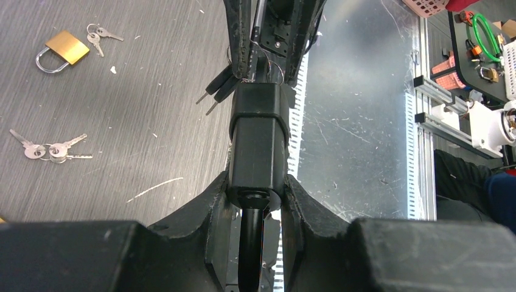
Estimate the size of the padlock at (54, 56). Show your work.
Real size ≈ 5.9 cm
Edges: (40, 69), (77, 38)
Apparent size = sqrt((77 - 40)^2 + (69 - 38)^2) = 48 px
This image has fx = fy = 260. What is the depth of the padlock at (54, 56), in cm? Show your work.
Depth = focal length * real size / apparent size = 260 * 5.9 / 48 = 32.0 cm
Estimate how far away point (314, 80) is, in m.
0.55
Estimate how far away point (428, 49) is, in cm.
82.2
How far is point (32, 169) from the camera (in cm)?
30.2
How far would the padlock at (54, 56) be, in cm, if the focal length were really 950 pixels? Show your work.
Depth = focal length * real size / apparent size = 950 * 5.9 / 48 = 116.8 cm
